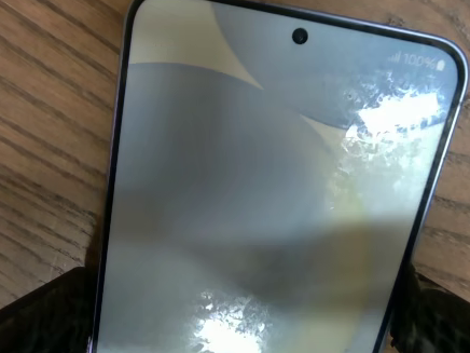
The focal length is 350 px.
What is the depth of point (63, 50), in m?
0.09
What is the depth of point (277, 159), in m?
0.08
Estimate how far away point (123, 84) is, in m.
0.08
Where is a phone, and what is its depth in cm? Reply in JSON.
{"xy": [287, 104], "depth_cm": 8.2}
